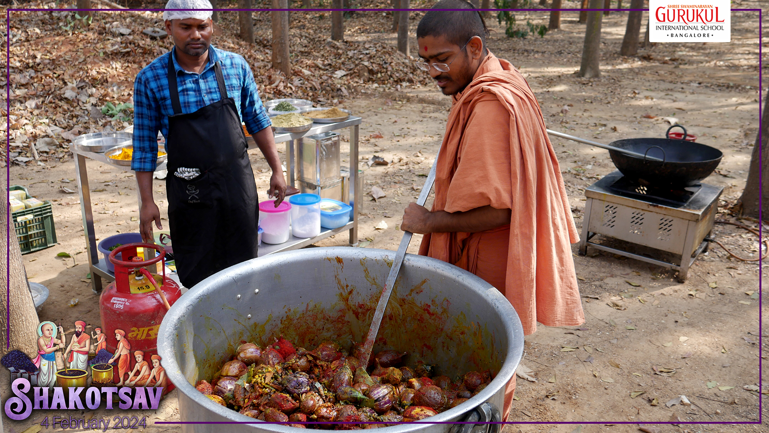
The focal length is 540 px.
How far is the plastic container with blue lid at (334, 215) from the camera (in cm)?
443.4
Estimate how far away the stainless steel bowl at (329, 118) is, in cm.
412.9
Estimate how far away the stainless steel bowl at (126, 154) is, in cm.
332.0
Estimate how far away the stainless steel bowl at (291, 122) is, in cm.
377.3
